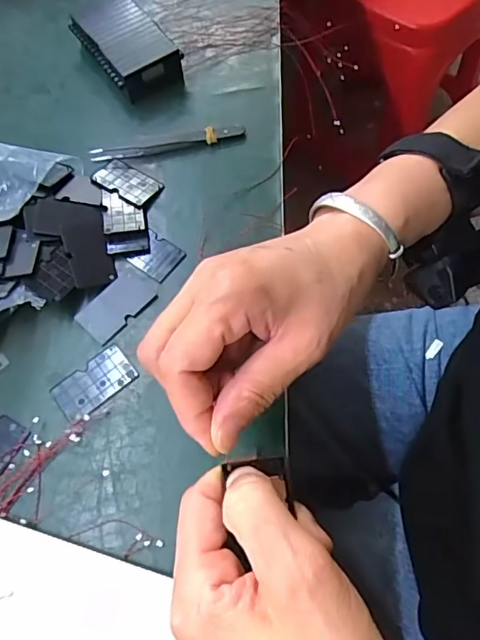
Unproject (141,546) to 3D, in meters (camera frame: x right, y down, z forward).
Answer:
(-0.053, 0.121, 0.290)

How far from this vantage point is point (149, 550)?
0.288 meters

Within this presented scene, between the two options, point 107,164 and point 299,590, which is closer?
point 299,590

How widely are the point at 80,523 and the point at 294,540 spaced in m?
0.154

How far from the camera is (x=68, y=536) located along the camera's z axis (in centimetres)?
29.5

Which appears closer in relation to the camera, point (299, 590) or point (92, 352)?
point (299, 590)

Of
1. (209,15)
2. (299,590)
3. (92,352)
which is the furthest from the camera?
(209,15)

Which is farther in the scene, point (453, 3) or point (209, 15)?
point (453, 3)

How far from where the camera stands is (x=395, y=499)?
470mm

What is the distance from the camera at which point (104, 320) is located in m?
0.342

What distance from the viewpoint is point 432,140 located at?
0.957ft

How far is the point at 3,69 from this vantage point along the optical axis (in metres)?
0.443

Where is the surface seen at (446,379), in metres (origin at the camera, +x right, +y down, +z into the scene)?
(0.177, 0.050, 0.449)

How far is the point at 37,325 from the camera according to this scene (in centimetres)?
34.3

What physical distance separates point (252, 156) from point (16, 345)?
0.211 m

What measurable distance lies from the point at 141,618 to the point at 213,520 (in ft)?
0.305

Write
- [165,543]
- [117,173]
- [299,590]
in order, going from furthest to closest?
[117,173] > [165,543] > [299,590]

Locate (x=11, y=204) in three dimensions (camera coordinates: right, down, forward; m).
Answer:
(-0.155, -0.079, 0.349)

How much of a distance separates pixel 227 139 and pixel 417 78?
2.463 feet

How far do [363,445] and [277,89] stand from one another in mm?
311

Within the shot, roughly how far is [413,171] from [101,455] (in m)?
0.241

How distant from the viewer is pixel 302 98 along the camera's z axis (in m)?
0.444

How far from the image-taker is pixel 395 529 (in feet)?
1.469
